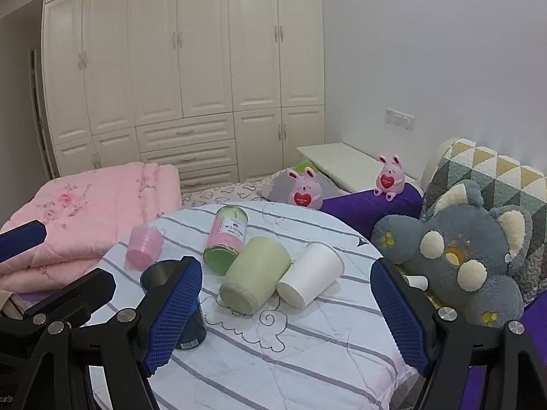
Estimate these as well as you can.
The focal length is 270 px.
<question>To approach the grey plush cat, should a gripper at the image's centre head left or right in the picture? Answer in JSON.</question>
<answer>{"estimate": "right"}</answer>
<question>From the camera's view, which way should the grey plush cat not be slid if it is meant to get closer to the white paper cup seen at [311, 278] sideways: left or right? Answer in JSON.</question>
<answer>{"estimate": "right"}</answer>
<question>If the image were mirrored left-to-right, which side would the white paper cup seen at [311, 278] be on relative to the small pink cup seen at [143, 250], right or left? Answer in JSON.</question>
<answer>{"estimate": "left"}</answer>
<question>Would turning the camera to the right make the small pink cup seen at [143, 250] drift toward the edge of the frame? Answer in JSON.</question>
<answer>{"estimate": "yes"}</answer>
